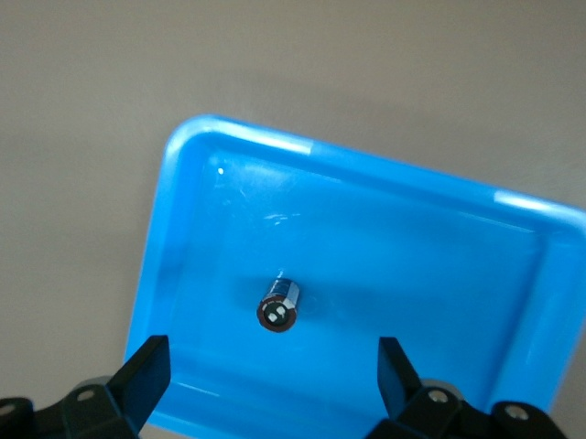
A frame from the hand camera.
Question: I'm trying to figure out where the capacitor is compared to the tips of the gripper fingers. Can you give me x, y, z in cm? The axes follow the camera: x right, y forward, z up.
Answer: (-0.3, 10.0, 0.0)

